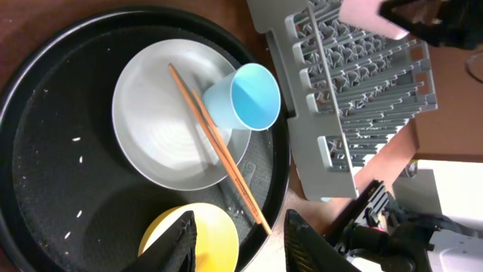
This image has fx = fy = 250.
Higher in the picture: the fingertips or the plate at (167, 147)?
The plate at (167, 147)
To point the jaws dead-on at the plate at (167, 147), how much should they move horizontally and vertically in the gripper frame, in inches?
Left 3.6 inches, down 2.9 inches
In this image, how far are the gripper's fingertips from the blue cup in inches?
Around 9.0 inches
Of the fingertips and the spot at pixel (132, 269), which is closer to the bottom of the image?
The spot at pixel (132, 269)
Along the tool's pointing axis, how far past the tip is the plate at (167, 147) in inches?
Around 7.6 inches
